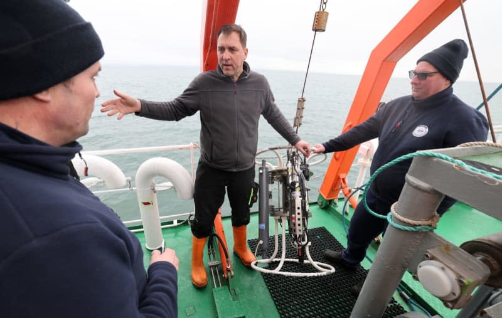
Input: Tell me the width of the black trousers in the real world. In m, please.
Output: 0.50 m
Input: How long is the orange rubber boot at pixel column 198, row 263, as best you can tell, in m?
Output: 0.39 m
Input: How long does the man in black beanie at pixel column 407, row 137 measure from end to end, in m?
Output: 1.57 m
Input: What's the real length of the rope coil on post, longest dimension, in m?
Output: 0.16 m
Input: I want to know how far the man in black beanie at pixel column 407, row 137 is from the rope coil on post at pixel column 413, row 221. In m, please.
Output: 0.94 m
